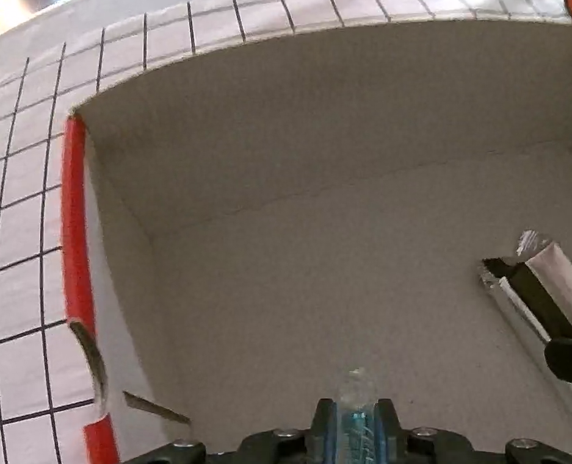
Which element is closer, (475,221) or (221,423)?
(221,423)

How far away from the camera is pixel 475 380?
19.7 centimetres

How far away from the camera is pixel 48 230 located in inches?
10.16

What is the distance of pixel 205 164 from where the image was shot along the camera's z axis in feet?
0.67

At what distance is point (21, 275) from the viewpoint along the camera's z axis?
245mm

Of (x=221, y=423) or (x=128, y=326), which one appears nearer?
(x=128, y=326)

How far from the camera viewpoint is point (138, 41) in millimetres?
335

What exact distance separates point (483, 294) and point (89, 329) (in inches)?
7.27

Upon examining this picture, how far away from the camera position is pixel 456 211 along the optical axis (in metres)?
0.24

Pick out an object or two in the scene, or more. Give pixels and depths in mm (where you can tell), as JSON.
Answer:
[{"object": "open white cardboard box", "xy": [76, 237], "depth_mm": 131}, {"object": "small clear-and-blue wrapped candy", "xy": [358, 432]}]

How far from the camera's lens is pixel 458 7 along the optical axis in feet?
1.11

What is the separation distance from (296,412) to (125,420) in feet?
0.32

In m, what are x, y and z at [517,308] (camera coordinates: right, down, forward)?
(0.111, 0.035, 0.198)

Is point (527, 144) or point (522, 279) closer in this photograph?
point (522, 279)

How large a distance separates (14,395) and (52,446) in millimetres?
39

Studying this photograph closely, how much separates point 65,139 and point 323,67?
0.10 m

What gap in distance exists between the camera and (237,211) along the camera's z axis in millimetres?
239

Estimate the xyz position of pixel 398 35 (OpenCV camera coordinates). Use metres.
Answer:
(0.042, -0.080, 0.168)
